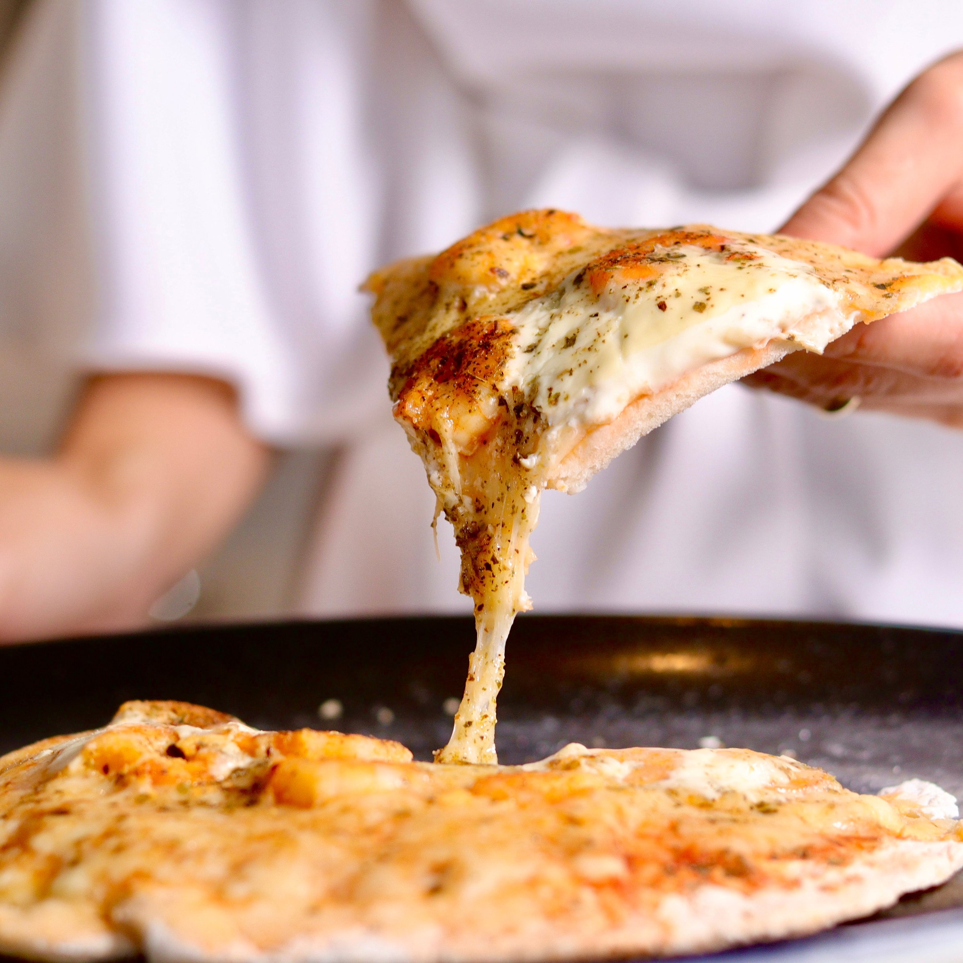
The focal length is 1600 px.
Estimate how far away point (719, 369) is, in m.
0.36
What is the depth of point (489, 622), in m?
0.38
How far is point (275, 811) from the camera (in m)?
0.33
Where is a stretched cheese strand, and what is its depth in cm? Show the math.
Location: (493, 617)
Endpoints: (467, 762), (519, 479)
Size in the image = sqrt((519 - 467)**2 + (762 - 479)**2) = 288 px
True size ~ 6.8 cm
Depth = focal length * true size / size in the image = 1600 * 6.8 / 288 = 37.8 cm
